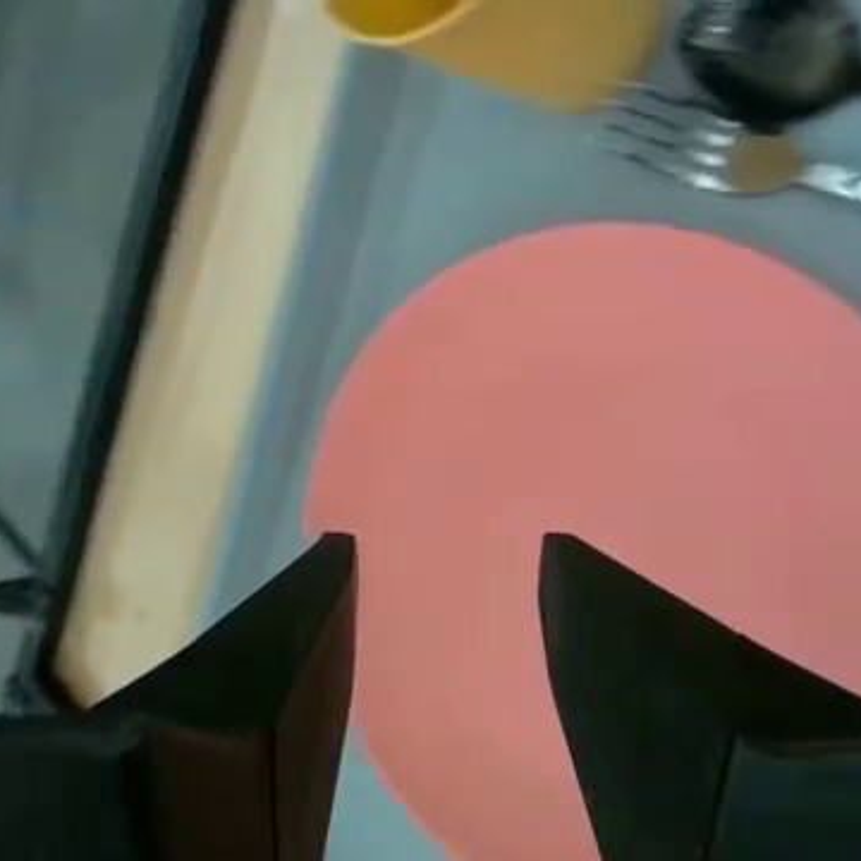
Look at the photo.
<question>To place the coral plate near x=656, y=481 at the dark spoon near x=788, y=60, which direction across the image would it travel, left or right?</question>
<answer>Right</answer>
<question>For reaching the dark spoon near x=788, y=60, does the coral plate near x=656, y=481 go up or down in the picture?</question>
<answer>Up</answer>
